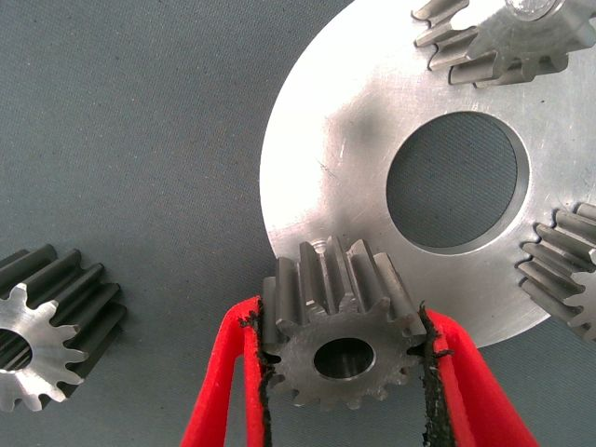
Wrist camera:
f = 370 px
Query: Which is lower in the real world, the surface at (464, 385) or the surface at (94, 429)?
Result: The surface at (94, 429) is lower.
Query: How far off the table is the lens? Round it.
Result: The camera is at 5 inches.
